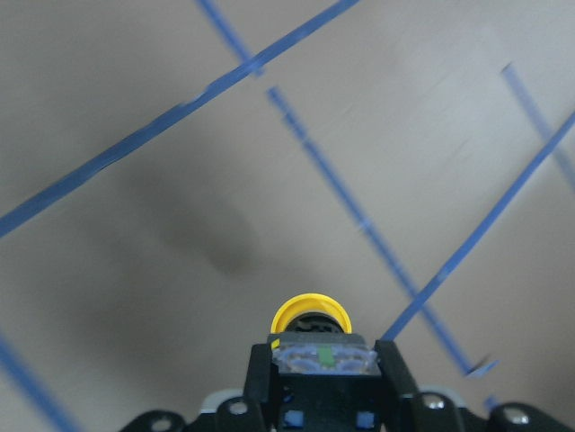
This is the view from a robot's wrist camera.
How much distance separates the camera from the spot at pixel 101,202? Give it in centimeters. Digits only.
27.9
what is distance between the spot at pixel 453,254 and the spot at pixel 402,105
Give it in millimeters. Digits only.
138
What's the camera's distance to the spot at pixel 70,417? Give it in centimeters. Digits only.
25.8
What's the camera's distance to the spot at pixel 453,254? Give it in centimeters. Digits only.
36.9
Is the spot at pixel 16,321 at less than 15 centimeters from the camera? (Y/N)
N
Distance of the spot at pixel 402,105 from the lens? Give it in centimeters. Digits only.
36.7
